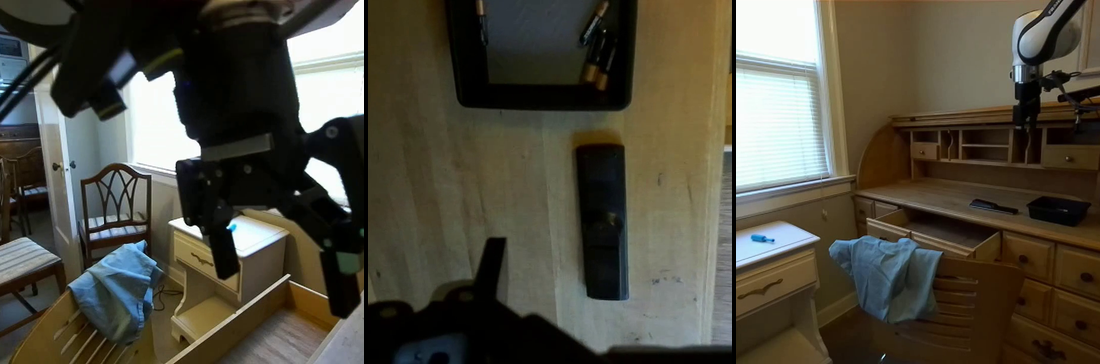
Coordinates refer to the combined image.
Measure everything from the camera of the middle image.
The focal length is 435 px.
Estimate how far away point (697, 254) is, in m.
0.486
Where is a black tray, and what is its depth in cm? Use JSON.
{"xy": [542, 98], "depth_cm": 43.1}
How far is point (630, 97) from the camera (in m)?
0.397
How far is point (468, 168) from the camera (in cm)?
52.4
